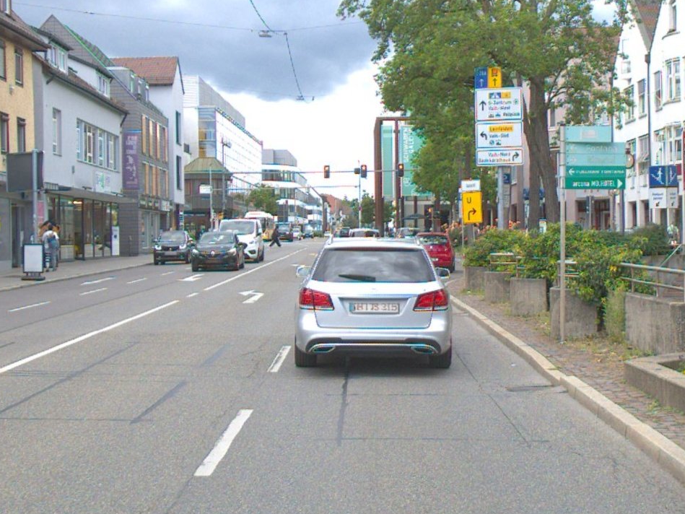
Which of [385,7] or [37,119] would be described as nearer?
[385,7]

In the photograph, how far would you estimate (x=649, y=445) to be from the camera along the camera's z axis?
8.46 metres

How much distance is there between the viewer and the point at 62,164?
53.2m

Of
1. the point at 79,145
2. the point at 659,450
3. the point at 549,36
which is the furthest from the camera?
the point at 79,145

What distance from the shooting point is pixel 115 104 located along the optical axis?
207 feet

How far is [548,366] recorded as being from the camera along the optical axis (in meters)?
13.2

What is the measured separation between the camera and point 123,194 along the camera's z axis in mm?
71012

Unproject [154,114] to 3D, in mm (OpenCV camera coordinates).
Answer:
(-12243, -8856, 76299)

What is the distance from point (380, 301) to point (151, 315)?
9768mm

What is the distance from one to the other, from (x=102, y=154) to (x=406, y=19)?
28132mm

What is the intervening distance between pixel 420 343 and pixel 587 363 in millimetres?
2216

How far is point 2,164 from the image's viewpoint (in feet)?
146

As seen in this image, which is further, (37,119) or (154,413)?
(37,119)

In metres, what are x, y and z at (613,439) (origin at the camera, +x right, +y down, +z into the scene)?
(2.08, 1.33, 8.85)

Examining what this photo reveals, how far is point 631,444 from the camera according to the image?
8632 millimetres

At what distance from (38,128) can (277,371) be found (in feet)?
130

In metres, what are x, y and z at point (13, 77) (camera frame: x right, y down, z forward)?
(-12.89, -6.73, 46.27)

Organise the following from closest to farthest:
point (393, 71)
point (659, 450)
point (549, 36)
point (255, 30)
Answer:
point (659, 450) → point (549, 36) → point (393, 71) → point (255, 30)

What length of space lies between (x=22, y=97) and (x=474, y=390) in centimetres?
3902

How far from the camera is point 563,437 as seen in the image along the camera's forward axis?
8.92 m

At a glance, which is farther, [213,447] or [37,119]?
[37,119]

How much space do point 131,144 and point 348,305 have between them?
56178 mm

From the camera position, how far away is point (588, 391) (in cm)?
1073
